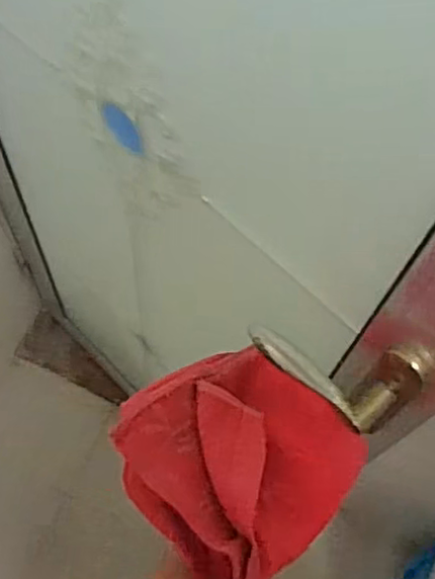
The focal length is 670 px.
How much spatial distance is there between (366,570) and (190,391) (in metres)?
1.017

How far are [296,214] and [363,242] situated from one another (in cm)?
6.4

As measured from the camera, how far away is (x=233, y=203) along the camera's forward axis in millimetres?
580

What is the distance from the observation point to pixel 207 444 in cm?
50.5

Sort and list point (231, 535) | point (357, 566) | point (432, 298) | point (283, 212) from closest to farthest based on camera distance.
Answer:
point (432, 298) < point (231, 535) < point (283, 212) < point (357, 566)

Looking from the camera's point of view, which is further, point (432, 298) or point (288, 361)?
point (288, 361)

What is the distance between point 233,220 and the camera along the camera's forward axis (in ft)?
1.920

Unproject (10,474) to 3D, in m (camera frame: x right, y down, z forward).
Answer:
(-0.463, 0.413, 1.488)

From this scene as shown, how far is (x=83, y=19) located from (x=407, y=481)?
117.7 centimetres

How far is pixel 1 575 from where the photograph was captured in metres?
1.464

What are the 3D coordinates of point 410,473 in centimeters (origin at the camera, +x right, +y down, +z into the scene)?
(39.7, 37.9, 139.8)

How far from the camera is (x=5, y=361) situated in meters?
1.450

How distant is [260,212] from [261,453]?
20.8 centimetres

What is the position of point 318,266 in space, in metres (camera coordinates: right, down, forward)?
(0.089, -0.020, 0.596)

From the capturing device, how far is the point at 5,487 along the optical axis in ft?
4.860

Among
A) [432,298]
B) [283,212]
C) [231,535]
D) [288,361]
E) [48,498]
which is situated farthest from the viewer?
[48,498]

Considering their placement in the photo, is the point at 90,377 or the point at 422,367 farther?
the point at 90,377

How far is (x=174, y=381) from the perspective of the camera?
0.547 m

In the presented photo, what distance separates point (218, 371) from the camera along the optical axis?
1.810 feet

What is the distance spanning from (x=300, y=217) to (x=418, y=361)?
180 mm

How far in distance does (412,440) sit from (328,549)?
11.04 inches

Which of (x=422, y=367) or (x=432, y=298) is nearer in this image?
(x=432, y=298)

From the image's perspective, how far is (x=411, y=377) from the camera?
479mm
